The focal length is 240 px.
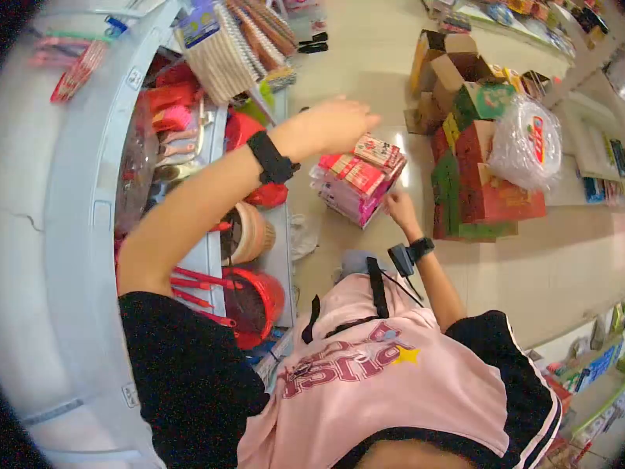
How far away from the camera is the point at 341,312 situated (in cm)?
45.6

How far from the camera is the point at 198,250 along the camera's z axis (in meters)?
0.56

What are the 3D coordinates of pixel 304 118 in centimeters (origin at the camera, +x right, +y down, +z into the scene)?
(-1.0, -12.4, 23.6)

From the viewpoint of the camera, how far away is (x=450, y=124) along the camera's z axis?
3.129 ft

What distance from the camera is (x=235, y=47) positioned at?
1.459 ft

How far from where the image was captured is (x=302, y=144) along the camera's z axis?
233mm

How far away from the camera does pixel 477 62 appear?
26.89 inches

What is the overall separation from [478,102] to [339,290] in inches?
35.18

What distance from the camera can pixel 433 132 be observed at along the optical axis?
112.7 centimetres

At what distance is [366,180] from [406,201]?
0.40 metres

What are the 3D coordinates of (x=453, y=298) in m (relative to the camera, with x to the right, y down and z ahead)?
(0.260, 0.121, 0.378)

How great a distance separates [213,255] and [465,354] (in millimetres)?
590

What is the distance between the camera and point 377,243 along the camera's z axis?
1.23 meters

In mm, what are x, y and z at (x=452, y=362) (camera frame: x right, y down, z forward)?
(152, 144, 204)

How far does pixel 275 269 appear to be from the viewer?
47.43 inches
